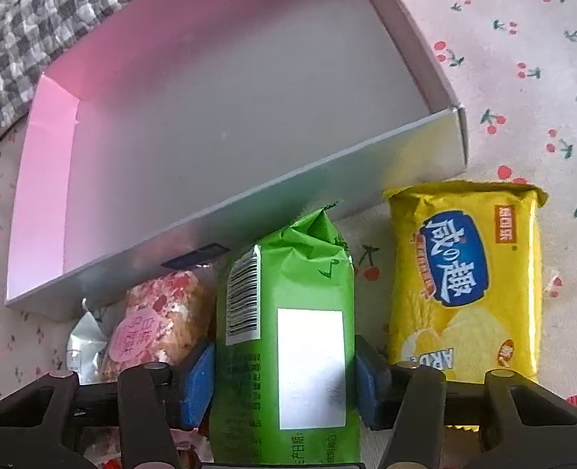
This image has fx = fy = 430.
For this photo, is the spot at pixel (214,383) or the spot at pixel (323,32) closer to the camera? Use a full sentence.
The nearer to the camera, of the spot at pixel (214,383) and the spot at pixel (323,32), is the spot at pixel (214,383).

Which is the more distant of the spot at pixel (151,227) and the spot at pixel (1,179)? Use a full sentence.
Between the spot at pixel (1,179) and the spot at pixel (151,227), the one that lies farther from the camera is the spot at pixel (1,179).

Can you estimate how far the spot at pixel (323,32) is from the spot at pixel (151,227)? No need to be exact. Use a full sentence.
Measured in 3D, the distance from the spot at pixel (151,227) to the spot at pixel (323,32) is 0.15 m.

